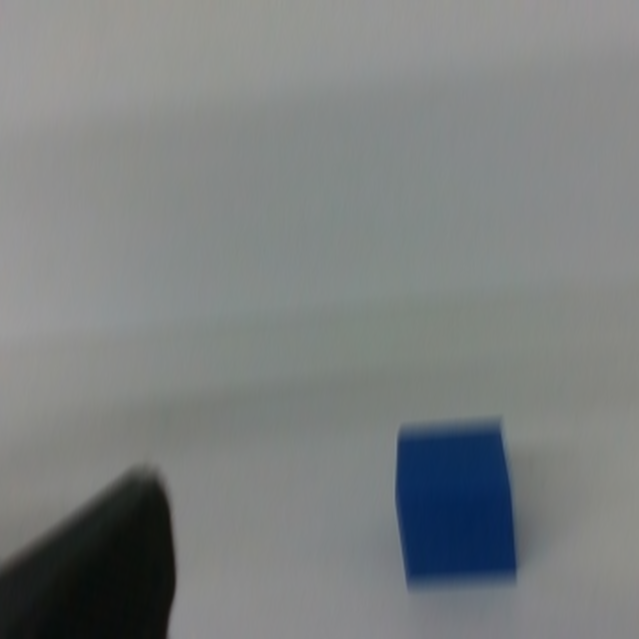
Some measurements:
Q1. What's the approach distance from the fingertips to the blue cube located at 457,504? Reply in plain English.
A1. Ignoring sideways offset, the blue cube located at 457,504 is ahead of the fingertips along the approach axis by 7.6in.

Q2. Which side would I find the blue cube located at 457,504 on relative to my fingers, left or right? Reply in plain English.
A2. To center on the blue cube located at 457,504, the arm must translate right.

